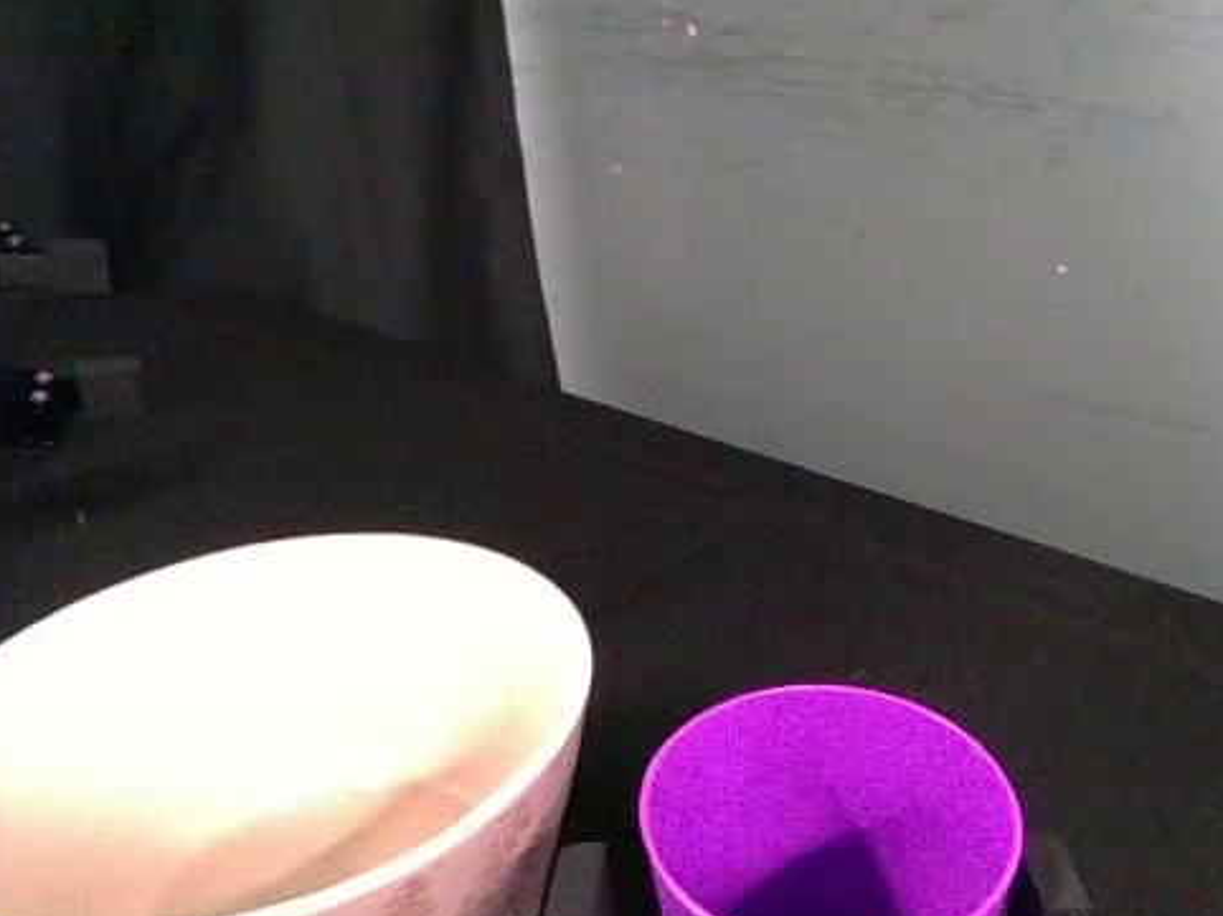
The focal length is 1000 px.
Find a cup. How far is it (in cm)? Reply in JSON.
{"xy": [830, 833], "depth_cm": 16.8}
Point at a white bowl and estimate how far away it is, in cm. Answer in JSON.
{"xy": [255, 782], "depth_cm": 26.0}
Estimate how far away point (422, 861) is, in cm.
16.3
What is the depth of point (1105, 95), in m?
0.61
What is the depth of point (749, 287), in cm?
83.1
